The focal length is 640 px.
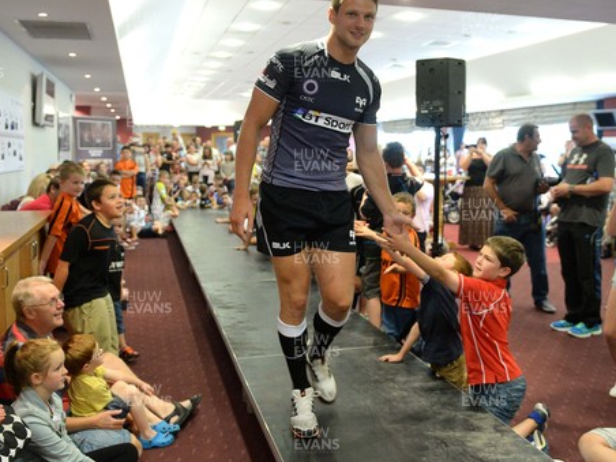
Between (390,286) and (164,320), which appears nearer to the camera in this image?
(390,286)

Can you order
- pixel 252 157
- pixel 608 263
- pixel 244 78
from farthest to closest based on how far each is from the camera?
pixel 244 78 > pixel 608 263 > pixel 252 157

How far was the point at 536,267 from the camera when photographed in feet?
19.5

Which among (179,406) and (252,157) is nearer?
(252,157)

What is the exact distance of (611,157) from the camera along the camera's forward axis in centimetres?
498

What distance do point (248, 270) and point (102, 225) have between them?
8.10ft

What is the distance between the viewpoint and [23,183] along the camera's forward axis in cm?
913

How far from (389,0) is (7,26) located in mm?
4421

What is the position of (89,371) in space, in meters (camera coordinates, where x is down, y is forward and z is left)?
(0.66, 3.04, 1.02)

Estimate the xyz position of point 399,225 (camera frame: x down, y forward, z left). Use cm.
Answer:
(-2, 262, -38)

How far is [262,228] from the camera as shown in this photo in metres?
2.42

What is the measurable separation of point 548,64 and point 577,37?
1.34 m

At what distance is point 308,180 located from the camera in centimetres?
237

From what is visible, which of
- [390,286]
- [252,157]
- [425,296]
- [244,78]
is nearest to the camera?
[252,157]

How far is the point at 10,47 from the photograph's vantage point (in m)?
8.26

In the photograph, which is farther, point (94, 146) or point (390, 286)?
point (94, 146)

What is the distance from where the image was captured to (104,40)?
8312mm

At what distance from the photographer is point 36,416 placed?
7.83 feet

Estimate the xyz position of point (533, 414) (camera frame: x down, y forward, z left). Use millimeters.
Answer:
(900, 3115, -1104)

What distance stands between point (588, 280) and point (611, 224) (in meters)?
1.45

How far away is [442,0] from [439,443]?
185 inches

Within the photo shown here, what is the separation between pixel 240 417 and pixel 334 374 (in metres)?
0.75

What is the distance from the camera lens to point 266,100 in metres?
2.29
